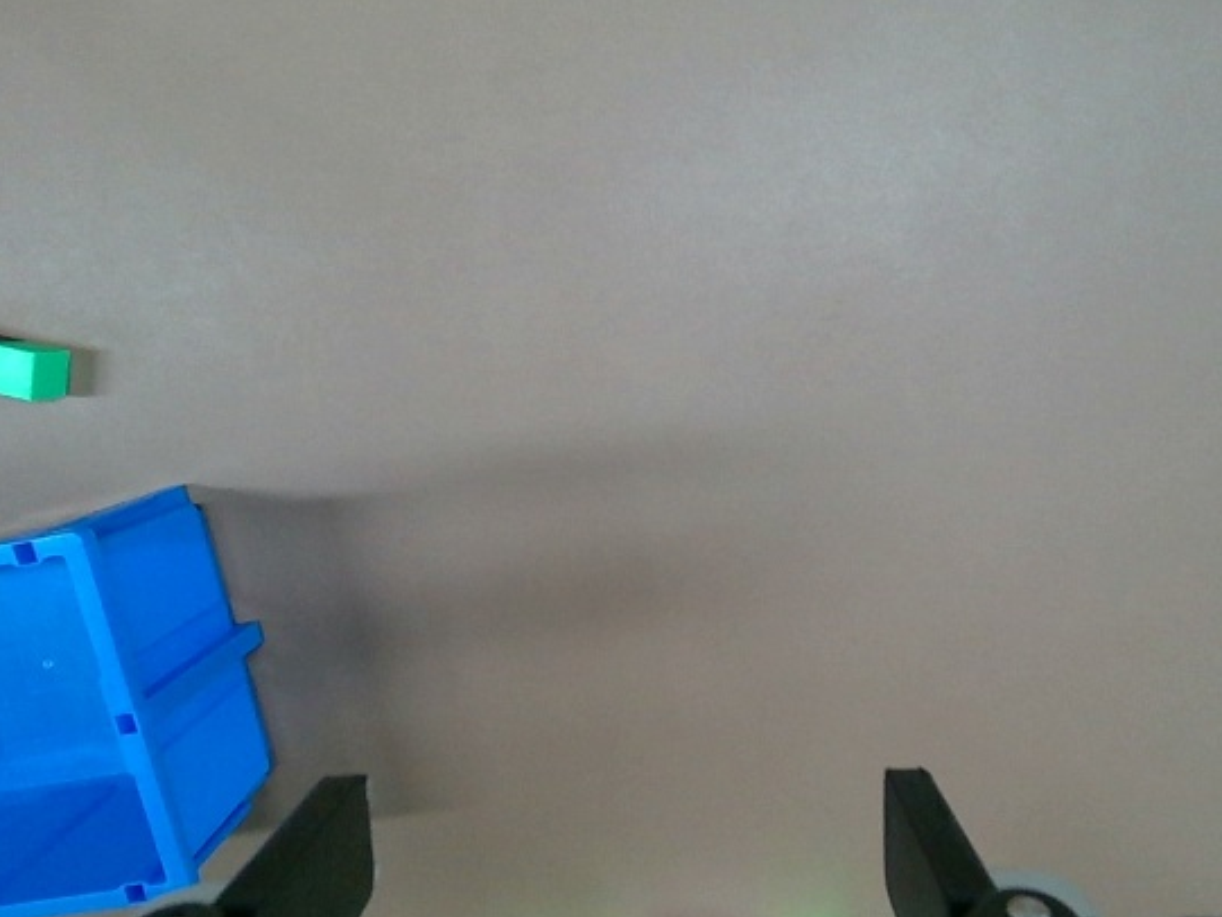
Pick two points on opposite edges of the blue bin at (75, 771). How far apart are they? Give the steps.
Actual span ≈ 25.3 cm
Opposite edges: (90, 517), (118, 905)
Span in the image = √((118 - 90)² + (905 - 517)²) = 389 px
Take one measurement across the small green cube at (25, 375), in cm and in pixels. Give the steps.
Actual span ≈ 3.9 cm
Opposite edges: (25, 342), (25, 398)
Span in the image = 398 - 342 = 56 px
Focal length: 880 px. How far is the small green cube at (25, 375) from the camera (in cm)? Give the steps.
Depth = focal length · actual span / span in the image = 880 · 3.9 / 56 = 61.3 cm
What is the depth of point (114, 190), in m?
0.616
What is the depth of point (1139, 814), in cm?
67.9
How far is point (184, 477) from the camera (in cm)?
66.0
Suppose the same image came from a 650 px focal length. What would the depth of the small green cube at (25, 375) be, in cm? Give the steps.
Depth = focal length · actual span / span in the image = 650 · 3.9 / 56 = 45.3 cm
